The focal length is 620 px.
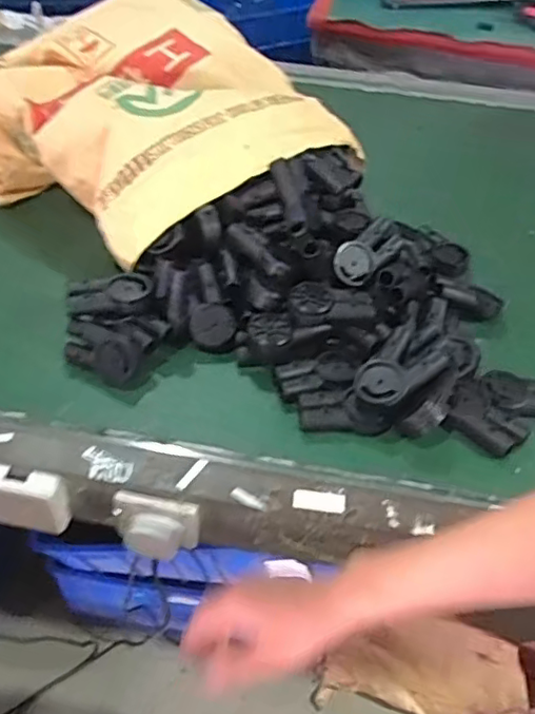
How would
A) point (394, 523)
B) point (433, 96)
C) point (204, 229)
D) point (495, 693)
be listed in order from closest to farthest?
point (394, 523) < point (204, 229) < point (495, 693) < point (433, 96)

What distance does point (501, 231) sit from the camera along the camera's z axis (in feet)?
3.78

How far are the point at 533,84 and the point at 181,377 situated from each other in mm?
1048

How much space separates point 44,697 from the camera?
3.819ft

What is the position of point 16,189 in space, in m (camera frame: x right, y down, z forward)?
(-0.385, -0.255, 0.944)

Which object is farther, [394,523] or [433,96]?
[433,96]

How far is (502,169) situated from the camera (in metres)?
1.17

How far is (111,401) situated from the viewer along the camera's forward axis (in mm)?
690

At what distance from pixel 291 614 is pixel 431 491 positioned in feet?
0.87

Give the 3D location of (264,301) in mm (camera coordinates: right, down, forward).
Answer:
(-4, -67, 757)

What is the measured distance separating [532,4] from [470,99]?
0.32 m

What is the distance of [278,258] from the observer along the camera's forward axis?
2.552 feet

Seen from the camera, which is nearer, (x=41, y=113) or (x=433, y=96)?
(x=41, y=113)

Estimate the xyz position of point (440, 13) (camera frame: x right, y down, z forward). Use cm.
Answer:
(36.7, -72.8, 137.2)

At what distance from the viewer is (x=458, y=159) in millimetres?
1164

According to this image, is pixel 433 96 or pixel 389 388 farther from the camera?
pixel 433 96

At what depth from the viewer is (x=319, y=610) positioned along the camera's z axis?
1.385ft

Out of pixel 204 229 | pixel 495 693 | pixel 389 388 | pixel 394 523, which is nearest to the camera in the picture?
pixel 394 523

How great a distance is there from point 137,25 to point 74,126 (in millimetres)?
258

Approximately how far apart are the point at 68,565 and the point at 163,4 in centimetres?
92.2

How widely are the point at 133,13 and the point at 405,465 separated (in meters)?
0.76

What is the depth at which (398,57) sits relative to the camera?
1.33 metres

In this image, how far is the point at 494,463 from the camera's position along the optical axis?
679mm
